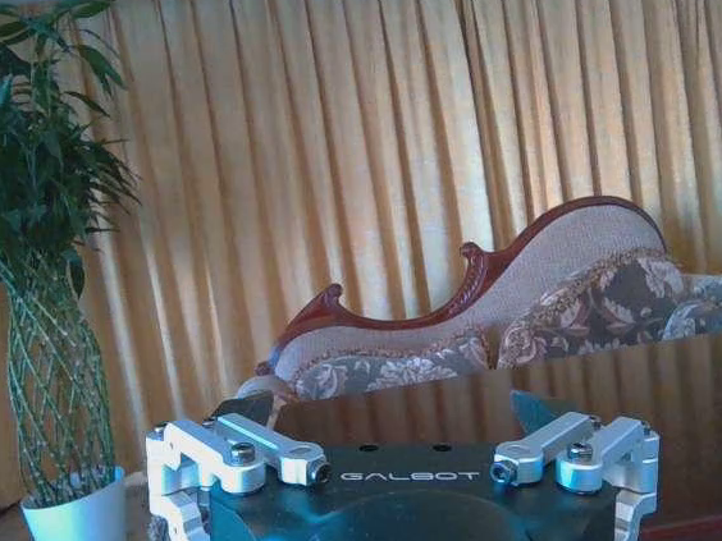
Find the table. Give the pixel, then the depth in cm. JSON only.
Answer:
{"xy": [673, 393], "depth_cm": 60.6}

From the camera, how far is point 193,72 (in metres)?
2.415

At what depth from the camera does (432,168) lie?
2.492 meters

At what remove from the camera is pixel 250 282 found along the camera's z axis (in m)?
2.483

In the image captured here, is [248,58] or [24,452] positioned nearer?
[24,452]

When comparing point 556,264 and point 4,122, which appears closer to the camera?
point 4,122

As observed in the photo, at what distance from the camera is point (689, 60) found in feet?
8.469

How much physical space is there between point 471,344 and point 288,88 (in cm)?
151.2

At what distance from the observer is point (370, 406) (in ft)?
2.431

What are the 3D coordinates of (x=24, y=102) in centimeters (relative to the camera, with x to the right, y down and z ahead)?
(-122.0, -60.9, 185.2)

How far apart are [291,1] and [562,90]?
141.2 cm

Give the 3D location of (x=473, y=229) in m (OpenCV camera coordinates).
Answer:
(0.556, -0.203, 2.493)

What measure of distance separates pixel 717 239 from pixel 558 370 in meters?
2.481

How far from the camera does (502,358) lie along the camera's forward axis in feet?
5.741

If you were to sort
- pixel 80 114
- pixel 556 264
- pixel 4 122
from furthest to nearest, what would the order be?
pixel 80 114 > pixel 556 264 > pixel 4 122

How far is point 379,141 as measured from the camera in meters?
2.475

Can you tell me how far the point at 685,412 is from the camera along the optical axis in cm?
55.1

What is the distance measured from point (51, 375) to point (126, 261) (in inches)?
32.54
